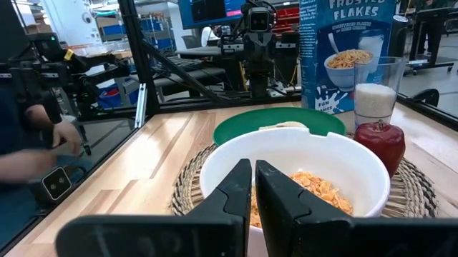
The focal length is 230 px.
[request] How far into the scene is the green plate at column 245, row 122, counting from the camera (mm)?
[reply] 555 millimetres.
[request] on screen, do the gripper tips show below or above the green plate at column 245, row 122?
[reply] Below.
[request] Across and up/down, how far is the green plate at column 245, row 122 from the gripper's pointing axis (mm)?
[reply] Right 21 millimetres, then down 122 millimetres.
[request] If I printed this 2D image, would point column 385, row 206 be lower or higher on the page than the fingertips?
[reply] Lower.
